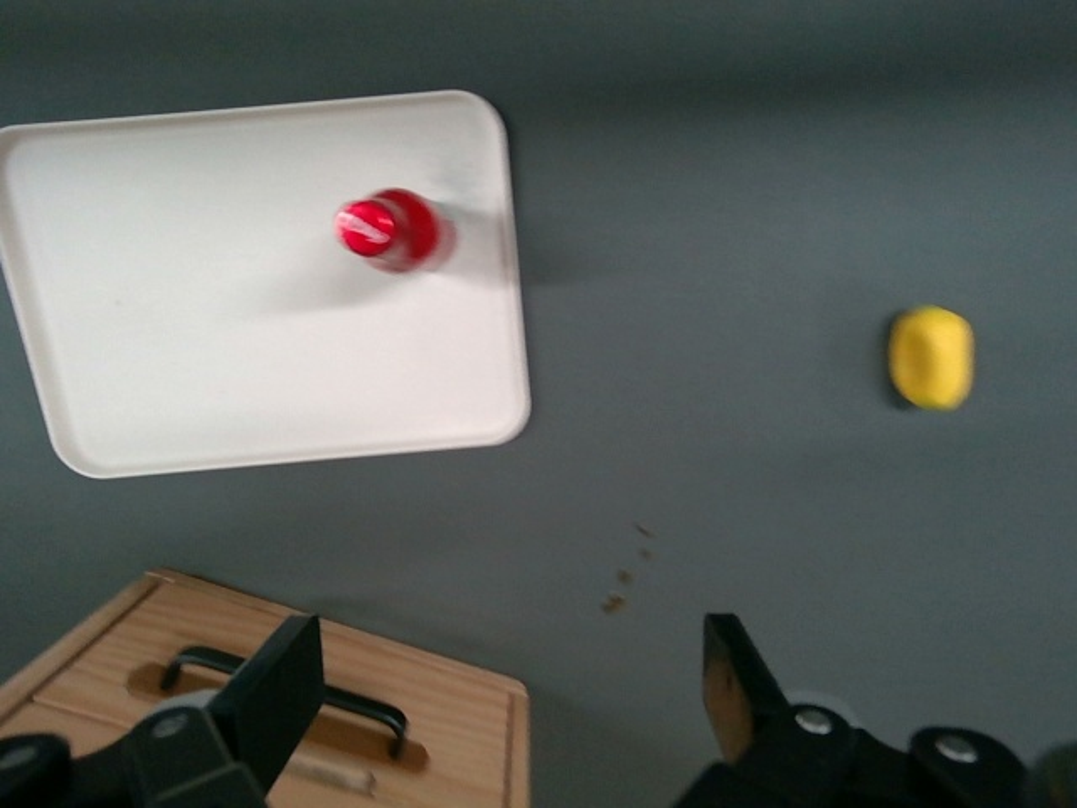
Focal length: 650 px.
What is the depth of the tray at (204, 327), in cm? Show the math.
True span ≈ 38.3 cm
Opposite edges: (14, 305), (516, 264)
Span in pixels = sqrt((516 - 14)^2 + (305 - 264)^2) = 504 px
Depth = focal length * true span / span in pixels = 650 * 38.3 / 504 = 49.4 cm
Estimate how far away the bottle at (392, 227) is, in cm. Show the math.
True span ≈ 4.7 cm
Opposite edges: (392, 189), (392, 271)
Span in pixels = 271 - 189 = 82 px
Depth = focal length * true span / span in pixels = 650 * 4.7 / 82 = 37.3 cm
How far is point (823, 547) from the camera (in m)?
0.569
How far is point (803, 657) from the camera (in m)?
0.593
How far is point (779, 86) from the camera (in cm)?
47.9
